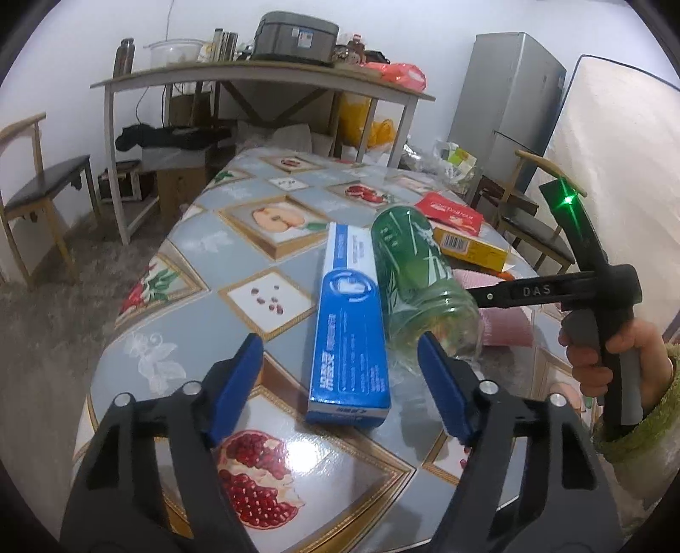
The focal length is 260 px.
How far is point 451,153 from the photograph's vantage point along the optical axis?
1798 millimetres

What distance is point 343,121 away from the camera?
1592mm

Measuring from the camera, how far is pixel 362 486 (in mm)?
114

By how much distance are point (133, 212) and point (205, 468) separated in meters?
1.542

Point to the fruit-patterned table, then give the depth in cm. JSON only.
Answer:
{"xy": [191, 255], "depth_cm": 23.4}

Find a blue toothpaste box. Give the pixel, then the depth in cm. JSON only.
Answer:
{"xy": [348, 323], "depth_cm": 17.3}

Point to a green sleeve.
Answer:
[643, 448]

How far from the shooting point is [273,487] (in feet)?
0.339

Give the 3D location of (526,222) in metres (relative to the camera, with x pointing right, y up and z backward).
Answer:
(0.806, 0.211, -0.918)

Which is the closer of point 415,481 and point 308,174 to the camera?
point 415,481

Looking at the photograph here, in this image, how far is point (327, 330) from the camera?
16.4cm

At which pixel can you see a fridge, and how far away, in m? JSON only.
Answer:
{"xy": [506, 93], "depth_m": 1.219}

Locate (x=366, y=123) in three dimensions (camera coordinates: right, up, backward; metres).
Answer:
(0.130, 0.762, -1.199)

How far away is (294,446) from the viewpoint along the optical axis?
0.127 metres

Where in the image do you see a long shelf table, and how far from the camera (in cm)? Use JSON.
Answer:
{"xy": [255, 72], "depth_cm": 57.4}

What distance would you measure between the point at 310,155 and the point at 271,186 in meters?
0.305

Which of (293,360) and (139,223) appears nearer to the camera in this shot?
(293,360)

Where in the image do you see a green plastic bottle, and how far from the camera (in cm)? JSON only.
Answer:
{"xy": [420, 280], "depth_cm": 18.6}

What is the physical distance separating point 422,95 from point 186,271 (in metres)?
0.826

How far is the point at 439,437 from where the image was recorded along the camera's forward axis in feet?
0.482

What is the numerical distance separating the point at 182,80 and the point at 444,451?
3.397 feet

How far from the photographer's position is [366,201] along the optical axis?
453 millimetres

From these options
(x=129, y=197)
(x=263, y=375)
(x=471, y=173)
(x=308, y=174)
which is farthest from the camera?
(x=471, y=173)
